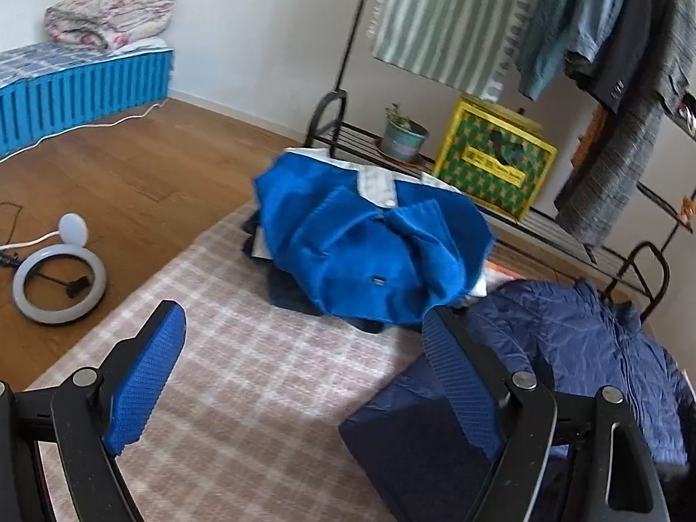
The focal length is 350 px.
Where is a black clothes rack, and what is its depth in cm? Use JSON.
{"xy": [341, 136], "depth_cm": 133.5}
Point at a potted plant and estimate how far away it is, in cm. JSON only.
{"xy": [404, 138], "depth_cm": 106.2}
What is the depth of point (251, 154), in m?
1.490
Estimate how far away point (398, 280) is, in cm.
38.4
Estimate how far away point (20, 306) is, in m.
0.597
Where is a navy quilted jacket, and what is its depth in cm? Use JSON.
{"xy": [558, 332], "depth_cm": 43.2}
